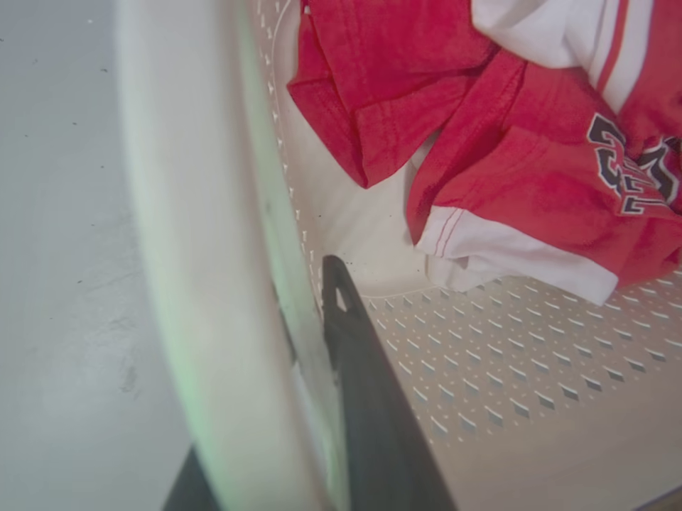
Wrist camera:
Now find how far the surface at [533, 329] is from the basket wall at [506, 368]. about 3.5 cm
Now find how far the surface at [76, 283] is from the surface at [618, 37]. about 32.8 cm
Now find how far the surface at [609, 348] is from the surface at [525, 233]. about 7.1 cm
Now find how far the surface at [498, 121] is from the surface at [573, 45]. about 4.6 cm
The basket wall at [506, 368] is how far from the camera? about 18.6 cm
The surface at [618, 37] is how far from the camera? about 15.8 cm
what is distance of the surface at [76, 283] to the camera about 21.5 cm
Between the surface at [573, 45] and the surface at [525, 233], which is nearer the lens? the surface at [573, 45]
